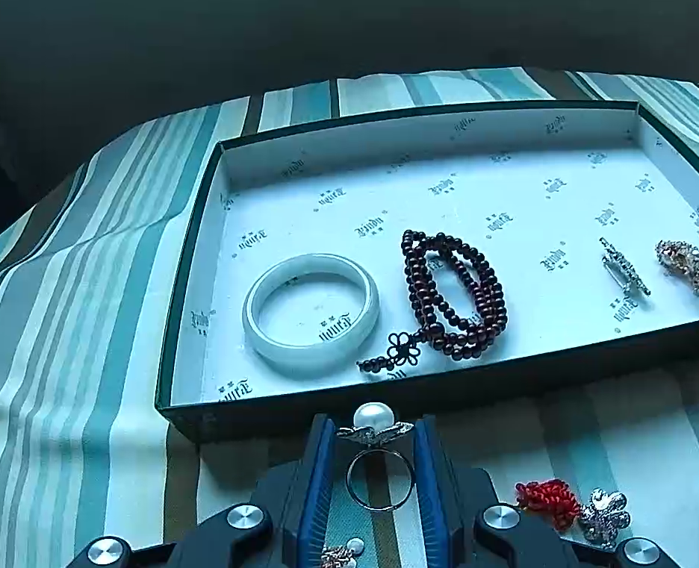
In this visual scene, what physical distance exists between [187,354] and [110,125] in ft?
2.24

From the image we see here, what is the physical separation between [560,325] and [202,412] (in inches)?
6.71

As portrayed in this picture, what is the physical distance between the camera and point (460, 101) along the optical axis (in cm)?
38.7

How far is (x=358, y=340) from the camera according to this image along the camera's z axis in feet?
0.70

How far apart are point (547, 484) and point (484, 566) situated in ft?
0.36

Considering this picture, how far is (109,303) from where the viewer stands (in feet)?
0.88

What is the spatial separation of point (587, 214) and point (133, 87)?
2.336 ft

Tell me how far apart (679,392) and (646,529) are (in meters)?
0.07

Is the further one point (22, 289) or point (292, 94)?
point (292, 94)

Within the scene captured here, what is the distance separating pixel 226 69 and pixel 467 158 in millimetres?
519

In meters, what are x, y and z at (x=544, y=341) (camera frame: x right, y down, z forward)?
(0.093, 0.027, 0.205)

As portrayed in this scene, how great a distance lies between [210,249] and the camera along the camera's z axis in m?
0.27

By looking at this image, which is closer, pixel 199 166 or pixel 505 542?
pixel 505 542

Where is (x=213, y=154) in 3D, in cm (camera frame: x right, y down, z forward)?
(-9.5, -9.1, 30.1)

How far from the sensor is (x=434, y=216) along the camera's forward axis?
0.28 m

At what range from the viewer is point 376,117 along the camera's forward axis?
12.21 inches

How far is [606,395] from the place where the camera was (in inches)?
7.10

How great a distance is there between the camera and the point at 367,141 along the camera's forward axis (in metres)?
0.32

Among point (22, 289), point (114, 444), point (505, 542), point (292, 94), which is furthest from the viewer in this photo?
point (292, 94)

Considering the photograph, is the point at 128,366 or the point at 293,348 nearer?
the point at 293,348

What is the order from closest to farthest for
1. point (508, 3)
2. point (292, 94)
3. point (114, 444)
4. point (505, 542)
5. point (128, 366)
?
point (505, 542) → point (114, 444) → point (128, 366) → point (292, 94) → point (508, 3)

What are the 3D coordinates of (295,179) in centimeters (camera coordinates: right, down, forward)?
(-3.9, -7.5, 32.2)

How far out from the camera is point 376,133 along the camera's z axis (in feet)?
1.03
